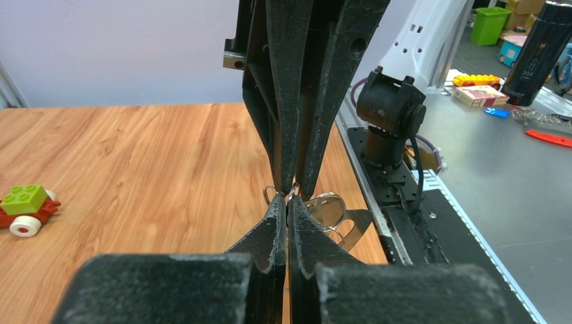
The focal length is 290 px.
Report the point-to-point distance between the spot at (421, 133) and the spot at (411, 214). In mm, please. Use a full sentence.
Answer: A straight line from the spot at (421, 133) to the spot at (411, 214) would be 226 mm long.
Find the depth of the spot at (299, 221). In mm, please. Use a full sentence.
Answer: The distance between the lens and the spot at (299, 221) is 103 mm.
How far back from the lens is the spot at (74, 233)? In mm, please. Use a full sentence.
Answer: The spot at (74, 233) is at a depth of 375 mm.
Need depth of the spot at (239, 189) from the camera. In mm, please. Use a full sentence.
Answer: The distance between the lens and the spot at (239, 189) is 443 mm.
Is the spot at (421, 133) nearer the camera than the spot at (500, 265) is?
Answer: no
